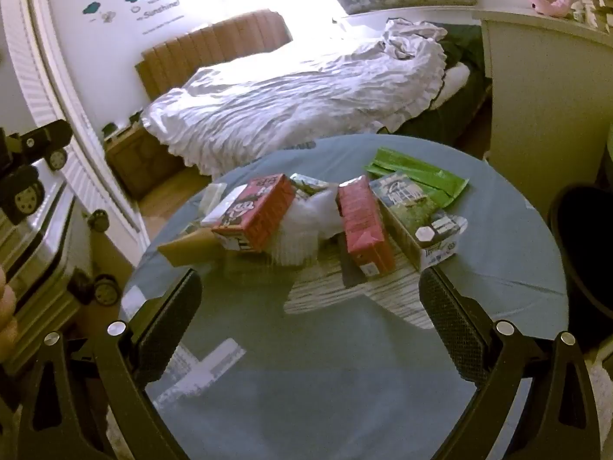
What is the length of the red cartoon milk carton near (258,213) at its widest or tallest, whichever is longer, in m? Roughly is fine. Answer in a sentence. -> I'd put the red cartoon milk carton near (258,213) at 0.10 metres.
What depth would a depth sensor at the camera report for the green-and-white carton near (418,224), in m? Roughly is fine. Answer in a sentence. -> That's 0.24 metres.
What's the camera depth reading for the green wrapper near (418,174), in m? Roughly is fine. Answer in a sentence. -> It's roughly 0.34 metres from the lens.
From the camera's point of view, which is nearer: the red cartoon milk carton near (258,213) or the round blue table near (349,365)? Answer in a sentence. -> That would be the round blue table.
